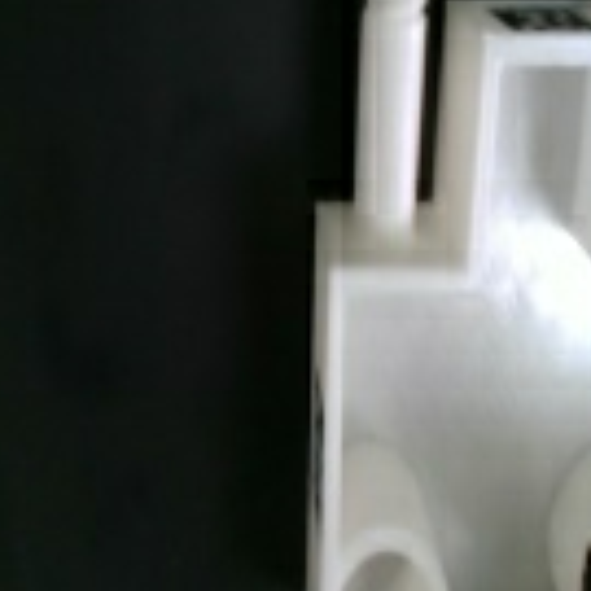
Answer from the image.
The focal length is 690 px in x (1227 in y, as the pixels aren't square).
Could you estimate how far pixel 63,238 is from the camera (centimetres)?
about 18 cm

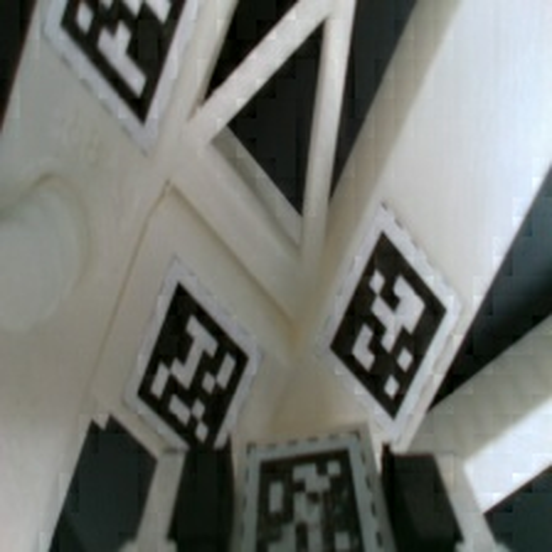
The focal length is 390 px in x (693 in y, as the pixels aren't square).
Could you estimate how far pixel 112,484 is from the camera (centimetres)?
about 21 cm

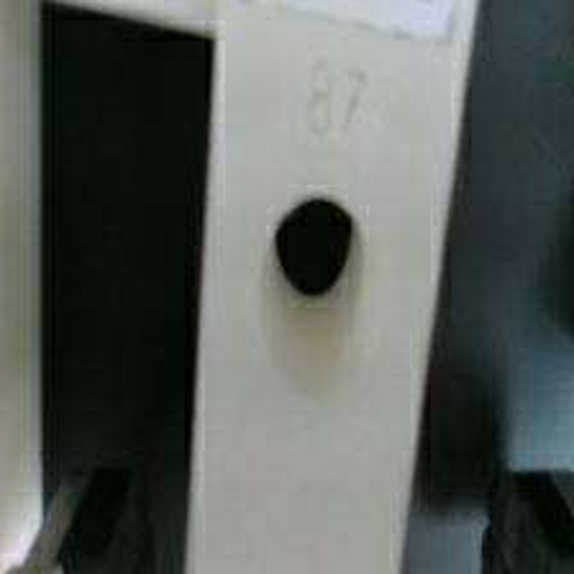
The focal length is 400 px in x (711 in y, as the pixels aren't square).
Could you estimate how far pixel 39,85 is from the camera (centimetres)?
about 8 cm

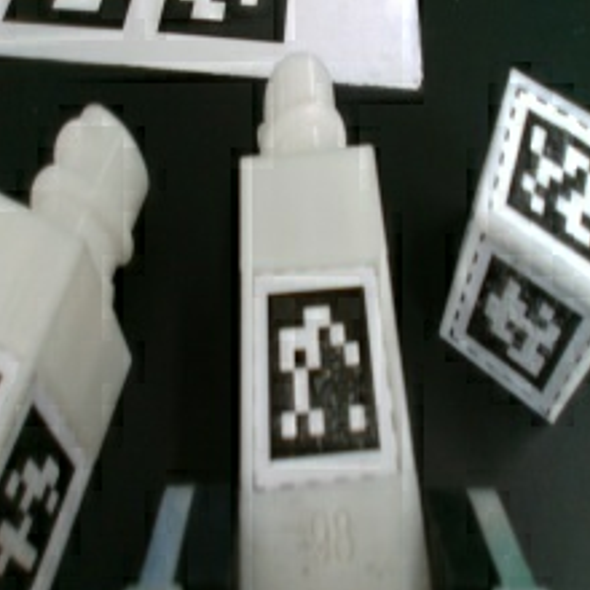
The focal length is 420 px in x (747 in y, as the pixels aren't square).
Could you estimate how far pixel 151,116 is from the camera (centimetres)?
about 15 cm

